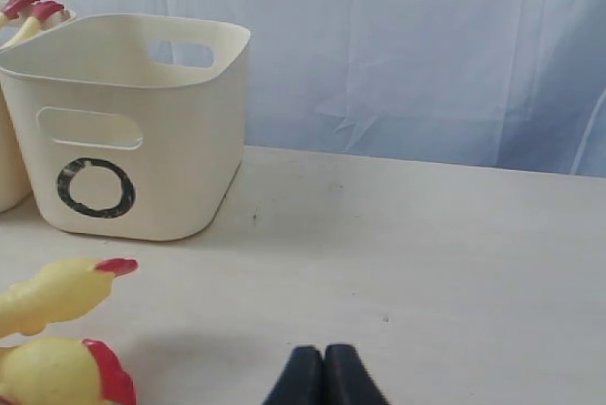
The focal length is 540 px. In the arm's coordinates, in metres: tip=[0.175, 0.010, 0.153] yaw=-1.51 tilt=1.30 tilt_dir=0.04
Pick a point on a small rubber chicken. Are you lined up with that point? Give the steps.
Small rubber chicken: at (58, 381)
Where the gripper would land if lowered vertically: below the image
Gap right in the image ≈ -0.126 m
Gap up in the image ≈ 0.116 m
Image right, in the arm's axes = (cos(yaw), sin(yaw)) = (cos(-1.51), sin(-1.51)) = (0.061, -0.998)
Image up, in the arm's axes = (-sin(yaw), cos(yaw)) = (0.998, 0.061)
Move = gap right × image right + gap up × image up = -0.126 × (0.061, -0.998) + 0.116 × (0.998, 0.061) = (0.108, 0.133) m
New position = tip + move = (0.175, 0.010) + (0.108, 0.133) = (0.283, 0.143) m
Length of the move = √(0.108² + 0.133²) = 0.171 m
Lined up (within 0.02 m)? 0.171 ≥ 0.02, so no
